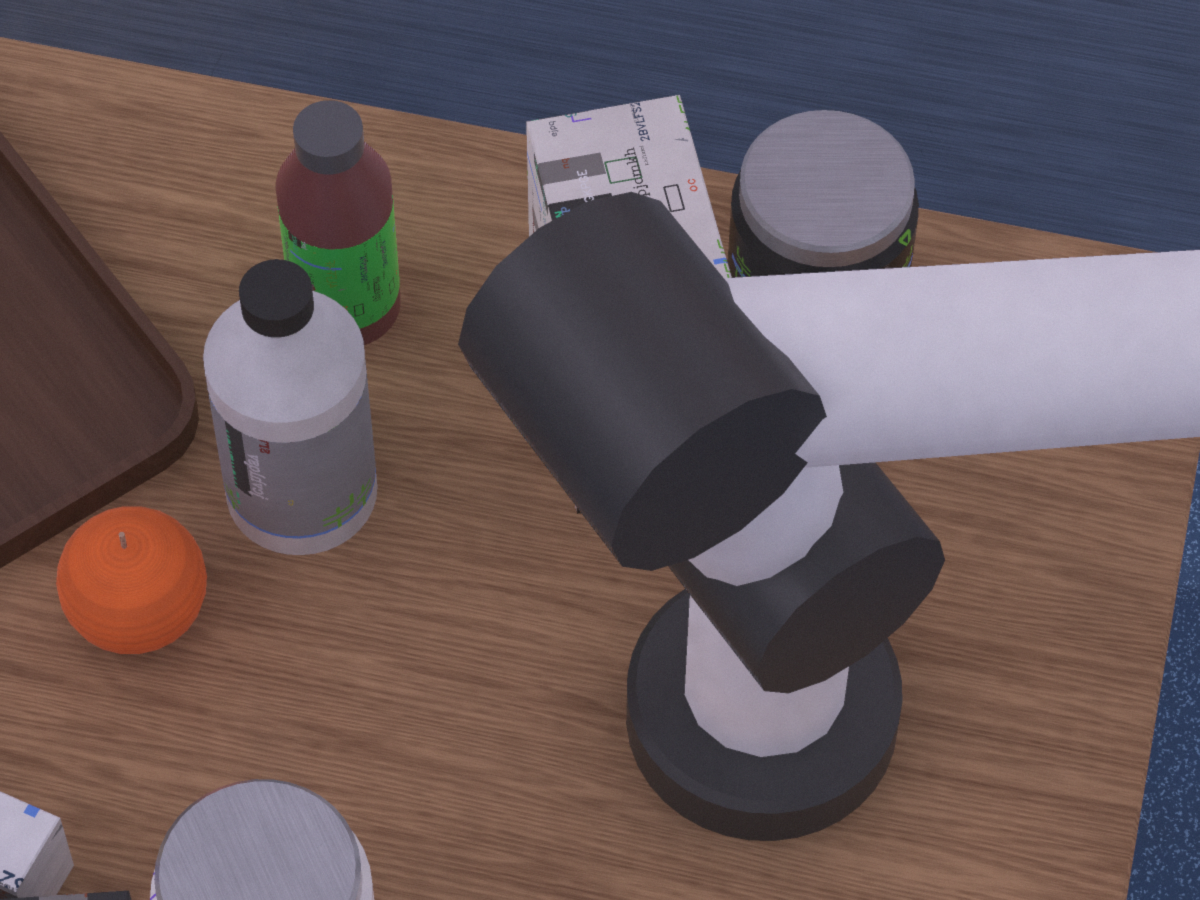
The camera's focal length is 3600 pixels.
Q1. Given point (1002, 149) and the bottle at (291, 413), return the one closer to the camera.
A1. bottle at (291, 413)

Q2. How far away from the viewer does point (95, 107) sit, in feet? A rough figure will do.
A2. 6

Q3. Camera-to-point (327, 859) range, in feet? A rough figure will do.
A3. 5

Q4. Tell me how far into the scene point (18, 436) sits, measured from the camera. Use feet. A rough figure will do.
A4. 5

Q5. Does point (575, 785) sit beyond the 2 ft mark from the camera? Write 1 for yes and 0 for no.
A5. 1

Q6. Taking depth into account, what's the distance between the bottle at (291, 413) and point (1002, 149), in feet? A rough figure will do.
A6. 2

